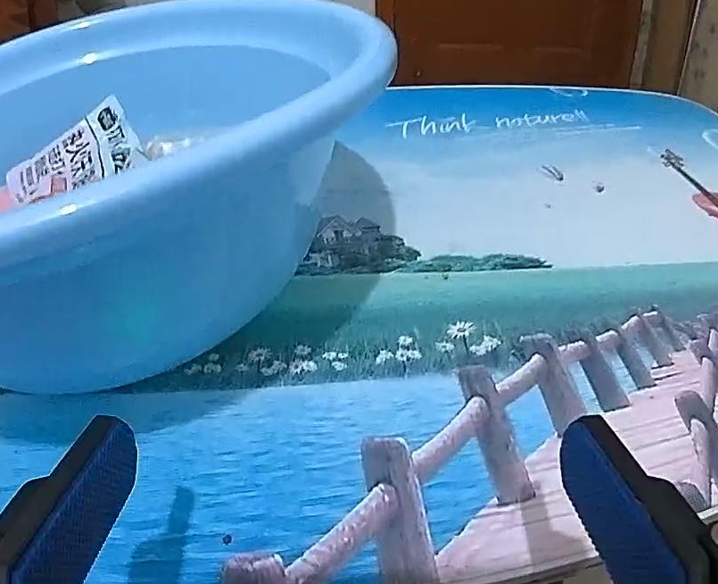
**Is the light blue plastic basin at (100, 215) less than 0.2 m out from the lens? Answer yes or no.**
yes

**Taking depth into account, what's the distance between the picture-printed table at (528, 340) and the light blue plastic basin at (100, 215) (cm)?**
15.8 cm

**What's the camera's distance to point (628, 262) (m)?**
0.237 m

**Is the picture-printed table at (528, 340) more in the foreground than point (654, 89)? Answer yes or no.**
yes

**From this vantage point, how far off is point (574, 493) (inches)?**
4.1 in

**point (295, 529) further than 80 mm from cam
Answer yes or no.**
yes

